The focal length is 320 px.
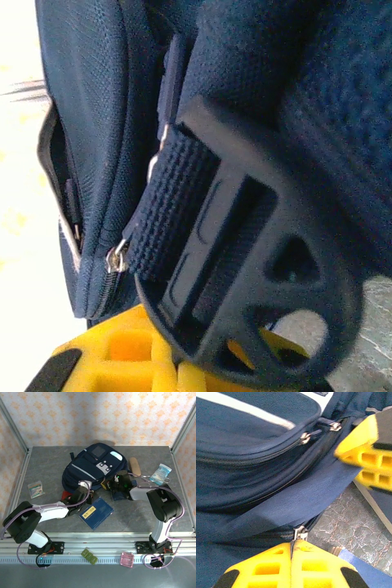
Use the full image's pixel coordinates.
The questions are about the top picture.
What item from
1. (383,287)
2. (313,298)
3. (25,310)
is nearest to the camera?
(313,298)

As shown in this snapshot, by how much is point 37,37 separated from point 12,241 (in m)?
0.39

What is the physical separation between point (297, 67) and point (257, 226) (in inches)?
1.19

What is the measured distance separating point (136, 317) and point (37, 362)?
67.0 cm

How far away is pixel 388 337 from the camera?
12.1cm

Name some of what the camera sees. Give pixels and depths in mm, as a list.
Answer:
- black plastic strap buckle [258, 277]: 51 mm

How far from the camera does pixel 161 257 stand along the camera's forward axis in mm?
69

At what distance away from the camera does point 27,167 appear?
65.6cm

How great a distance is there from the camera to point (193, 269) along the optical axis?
6.1 cm

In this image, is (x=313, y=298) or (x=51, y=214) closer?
(x=313, y=298)

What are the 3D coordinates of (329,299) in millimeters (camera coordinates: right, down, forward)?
(19, 15, 46)

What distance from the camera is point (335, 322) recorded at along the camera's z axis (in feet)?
0.15

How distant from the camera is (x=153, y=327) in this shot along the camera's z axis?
71 mm

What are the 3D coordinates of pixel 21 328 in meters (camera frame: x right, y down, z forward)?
(-0.339, 0.258, 0.602)

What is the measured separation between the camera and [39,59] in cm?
60.3

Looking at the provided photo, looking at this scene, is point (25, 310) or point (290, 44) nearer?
point (290, 44)

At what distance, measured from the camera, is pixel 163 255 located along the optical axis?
6.9 centimetres
